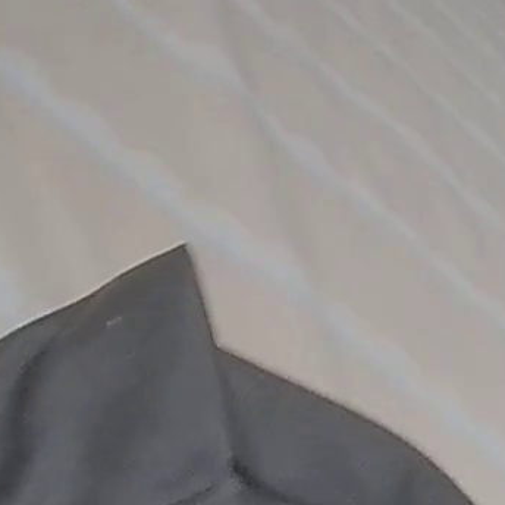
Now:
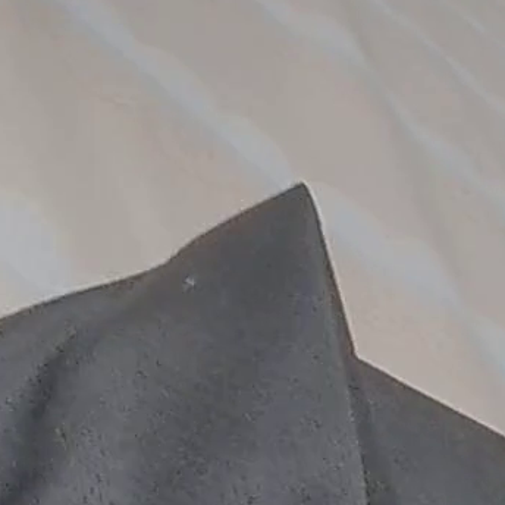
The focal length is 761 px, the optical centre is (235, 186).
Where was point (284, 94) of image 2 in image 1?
[173, 125]
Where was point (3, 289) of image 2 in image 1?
out of view
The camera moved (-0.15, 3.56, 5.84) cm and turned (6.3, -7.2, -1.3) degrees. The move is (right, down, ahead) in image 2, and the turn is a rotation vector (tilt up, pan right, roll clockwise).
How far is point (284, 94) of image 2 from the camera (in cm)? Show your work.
Match in image 1: (173, 125)
Lens distortion: small
Without the rotation = (173, 125) rotated by (-6.3, 7.2, 1.3) degrees = (269, 209)
Shift in y = 209 - 94 = 115 px
Pixels from centre = 209 - 186 = 23 px
Depth = (focal length * move down - pixels from centre * move ahead) / shift = (761 * 3.56 - 23 * 5.84) / 115 = (2709.16 - 134.32) / 115 = 2574.84 / 115 = 22.4 cm
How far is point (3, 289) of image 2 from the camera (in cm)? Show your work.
Match in image 1: out of view, so can't triangulate
Estimated depth ~ 13.0 cm
